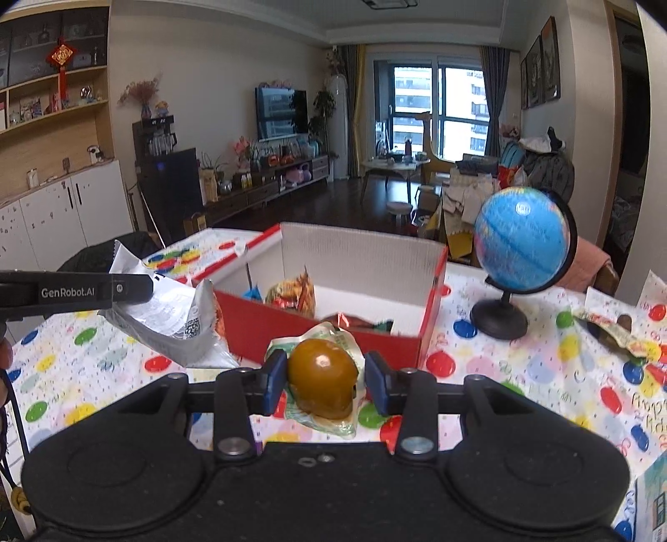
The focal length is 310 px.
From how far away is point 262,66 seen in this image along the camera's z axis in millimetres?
3124

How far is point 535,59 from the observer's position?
1.92 m

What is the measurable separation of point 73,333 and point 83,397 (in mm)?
191

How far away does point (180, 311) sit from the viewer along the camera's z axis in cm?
18.3

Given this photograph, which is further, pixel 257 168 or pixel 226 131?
pixel 257 168

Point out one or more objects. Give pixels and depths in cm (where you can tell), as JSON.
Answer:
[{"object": "blue globe", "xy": [521, 242], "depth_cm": 31.4}, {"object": "clear wrapper", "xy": [323, 373]}, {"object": "dark flat snack wrapper", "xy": [613, 333]}, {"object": "box", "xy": [264, 333]}]

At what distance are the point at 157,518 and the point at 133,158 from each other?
2.89m

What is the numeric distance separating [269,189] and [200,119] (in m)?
1.16

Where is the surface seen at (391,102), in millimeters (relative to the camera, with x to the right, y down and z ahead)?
(1045, -2992, 4448)

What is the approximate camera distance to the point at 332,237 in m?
0.49

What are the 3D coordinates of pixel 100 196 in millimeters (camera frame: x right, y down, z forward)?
(-1583, -605, 1671)

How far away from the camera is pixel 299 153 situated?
161.85 inches

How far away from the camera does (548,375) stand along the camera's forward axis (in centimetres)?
31.7

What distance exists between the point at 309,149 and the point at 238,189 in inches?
61.50

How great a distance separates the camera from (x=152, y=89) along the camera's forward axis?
1939mm

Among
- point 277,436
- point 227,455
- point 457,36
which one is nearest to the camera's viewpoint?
point 227,455

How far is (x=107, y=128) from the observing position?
1.65 m

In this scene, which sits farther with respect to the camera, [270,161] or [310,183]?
[310,183]
